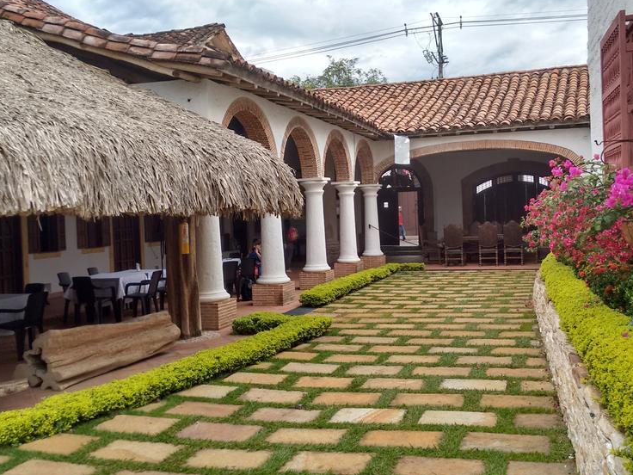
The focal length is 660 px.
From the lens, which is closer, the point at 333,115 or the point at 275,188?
the point at 275,188

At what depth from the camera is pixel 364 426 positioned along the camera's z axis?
4.45 m

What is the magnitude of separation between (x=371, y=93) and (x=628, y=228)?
50.1 ft

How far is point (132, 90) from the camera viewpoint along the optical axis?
26.2 ft

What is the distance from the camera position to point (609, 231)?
5.33 metres

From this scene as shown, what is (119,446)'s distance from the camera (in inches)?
169

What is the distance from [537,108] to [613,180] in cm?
1000

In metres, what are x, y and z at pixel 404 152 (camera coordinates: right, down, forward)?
(2.02, -1.94, 14.97)

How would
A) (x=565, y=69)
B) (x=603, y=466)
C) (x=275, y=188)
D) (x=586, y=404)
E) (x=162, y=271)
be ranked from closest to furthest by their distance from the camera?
(x=603, y=466), (x=586, y=404), (x=275, y=188), (x=162, y=271), (x=565, y=69)

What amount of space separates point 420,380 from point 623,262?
7.17ft

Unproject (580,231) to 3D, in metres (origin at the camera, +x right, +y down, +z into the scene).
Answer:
(2.15, -0.05, 5.26)

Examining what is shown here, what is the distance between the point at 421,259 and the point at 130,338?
12126 millimetres

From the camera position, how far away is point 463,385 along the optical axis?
5379mm

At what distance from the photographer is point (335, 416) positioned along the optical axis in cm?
469

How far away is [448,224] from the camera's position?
1843cm

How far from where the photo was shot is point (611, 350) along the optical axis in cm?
350

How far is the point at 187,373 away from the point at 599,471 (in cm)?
362

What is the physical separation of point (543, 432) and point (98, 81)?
5.99 metres

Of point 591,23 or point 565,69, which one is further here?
point 565,69

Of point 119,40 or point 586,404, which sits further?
point 119,40

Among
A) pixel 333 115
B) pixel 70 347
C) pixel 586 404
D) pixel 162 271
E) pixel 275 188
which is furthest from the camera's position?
pixel 333 115

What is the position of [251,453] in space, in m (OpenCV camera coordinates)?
(-0.40, 1.32, 4.06)

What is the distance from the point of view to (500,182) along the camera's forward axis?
60.9 ft
